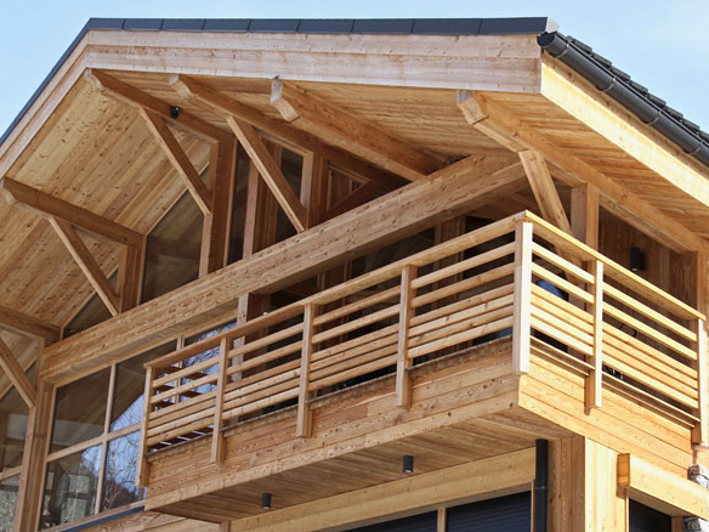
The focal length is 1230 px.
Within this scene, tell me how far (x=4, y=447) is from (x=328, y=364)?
794cm

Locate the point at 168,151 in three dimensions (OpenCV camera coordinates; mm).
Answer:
(-2035, -1253, 13448)

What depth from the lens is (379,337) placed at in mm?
9669

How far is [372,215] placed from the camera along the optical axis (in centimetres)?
1144

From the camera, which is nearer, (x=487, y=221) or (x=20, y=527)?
(x=487, y=221)

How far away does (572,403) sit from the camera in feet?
28.9

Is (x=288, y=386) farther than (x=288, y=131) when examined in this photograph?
No

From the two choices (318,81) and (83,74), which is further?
(83,74)

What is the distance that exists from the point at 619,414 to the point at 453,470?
1457 mm

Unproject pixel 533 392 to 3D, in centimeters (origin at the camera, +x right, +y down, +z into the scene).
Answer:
(122, 87, 847)

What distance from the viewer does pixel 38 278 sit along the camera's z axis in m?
15.7

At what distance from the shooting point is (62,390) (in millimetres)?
15702

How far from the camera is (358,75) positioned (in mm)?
9683

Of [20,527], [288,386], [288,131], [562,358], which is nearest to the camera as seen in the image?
[562,358]

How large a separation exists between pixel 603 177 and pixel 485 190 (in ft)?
3.34

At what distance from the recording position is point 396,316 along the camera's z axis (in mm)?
12151

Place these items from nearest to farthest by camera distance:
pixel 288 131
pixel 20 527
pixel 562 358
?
pixel 562 358
pixel 288 131
pixel 20 527

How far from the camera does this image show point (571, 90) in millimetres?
8524

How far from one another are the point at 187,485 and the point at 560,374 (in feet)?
13.2

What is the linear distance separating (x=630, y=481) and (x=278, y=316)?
3403mm

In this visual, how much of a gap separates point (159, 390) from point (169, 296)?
1.06 meters

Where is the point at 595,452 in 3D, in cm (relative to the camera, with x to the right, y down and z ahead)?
(173, 134, 889)

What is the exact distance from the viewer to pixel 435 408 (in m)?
8.96
